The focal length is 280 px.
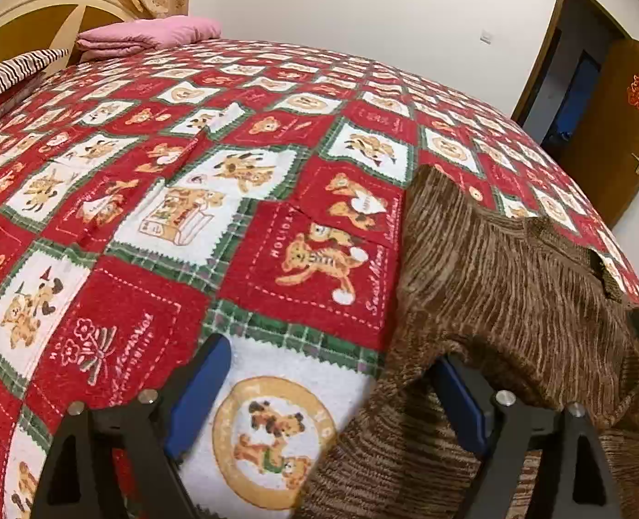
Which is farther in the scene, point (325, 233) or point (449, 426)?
point (325, 233)

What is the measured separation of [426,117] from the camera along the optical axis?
0.383 meters

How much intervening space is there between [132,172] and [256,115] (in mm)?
150

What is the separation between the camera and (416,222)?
0.175 m

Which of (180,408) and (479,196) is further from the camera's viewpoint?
(479,196)

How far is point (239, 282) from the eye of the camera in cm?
12.6

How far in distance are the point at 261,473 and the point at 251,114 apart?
31.2cm

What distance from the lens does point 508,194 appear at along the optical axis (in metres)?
0.270

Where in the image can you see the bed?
(149, 228)

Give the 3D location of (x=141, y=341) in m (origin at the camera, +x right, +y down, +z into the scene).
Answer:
(-0.074, 0.033, 0.096)

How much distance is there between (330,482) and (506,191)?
0.336m

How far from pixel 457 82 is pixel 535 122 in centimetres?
223.6

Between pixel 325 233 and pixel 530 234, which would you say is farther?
pixel 530 234

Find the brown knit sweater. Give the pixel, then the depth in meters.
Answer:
[517, 283], 0.159 meters

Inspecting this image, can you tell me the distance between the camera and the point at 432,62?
1442 millimetres

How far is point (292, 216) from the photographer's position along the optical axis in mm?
165

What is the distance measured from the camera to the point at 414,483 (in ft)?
0.248

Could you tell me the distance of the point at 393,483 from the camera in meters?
0.075

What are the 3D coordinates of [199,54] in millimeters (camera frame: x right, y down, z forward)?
(-323, -547, 553)
